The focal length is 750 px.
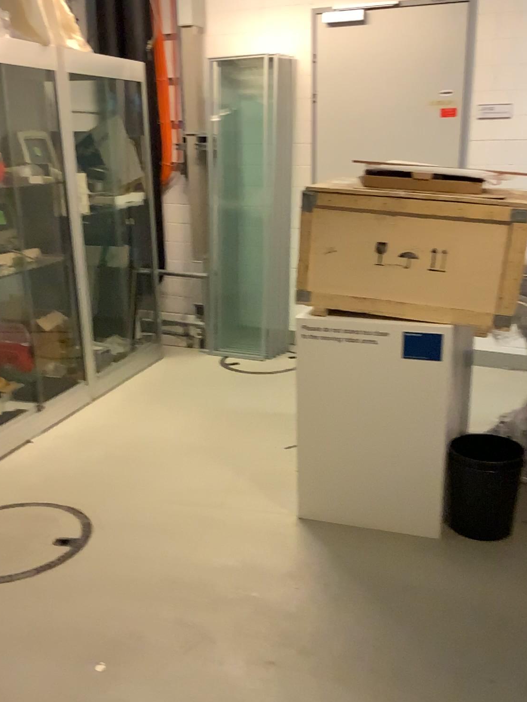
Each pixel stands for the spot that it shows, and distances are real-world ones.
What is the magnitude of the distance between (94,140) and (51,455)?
79.1 inches

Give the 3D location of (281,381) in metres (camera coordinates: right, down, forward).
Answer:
(0.12, 0.20, 4.96)

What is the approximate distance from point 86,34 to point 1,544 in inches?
119

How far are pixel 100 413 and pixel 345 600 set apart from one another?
228cm

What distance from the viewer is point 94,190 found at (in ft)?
15.5

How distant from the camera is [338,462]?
304 centimetres

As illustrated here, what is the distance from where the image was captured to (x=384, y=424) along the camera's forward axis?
2915 millimetres

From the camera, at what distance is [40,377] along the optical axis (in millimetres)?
4277

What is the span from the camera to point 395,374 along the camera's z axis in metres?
2.85

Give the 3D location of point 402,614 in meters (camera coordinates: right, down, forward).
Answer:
(0.46, 0.89, 2.48)

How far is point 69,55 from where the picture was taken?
13.4 feet

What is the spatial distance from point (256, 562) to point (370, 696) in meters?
0.81

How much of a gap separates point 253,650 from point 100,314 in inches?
122

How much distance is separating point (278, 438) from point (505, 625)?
181cm

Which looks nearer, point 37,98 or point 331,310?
point 331,310

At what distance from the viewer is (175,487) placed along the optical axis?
3.47 meters

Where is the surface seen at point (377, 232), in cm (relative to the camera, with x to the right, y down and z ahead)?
(42, -44, 279)

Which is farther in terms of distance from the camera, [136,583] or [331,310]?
[331,310]

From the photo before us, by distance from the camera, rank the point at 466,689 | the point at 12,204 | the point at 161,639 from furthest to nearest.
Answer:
the point at 12,204 → the point at 161,639 → the point at 466,689

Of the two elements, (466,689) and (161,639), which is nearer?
(466,689)

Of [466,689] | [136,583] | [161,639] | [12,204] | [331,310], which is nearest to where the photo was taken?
[466,689]

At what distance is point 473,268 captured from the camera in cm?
269

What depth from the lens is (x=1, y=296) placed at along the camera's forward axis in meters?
3.86
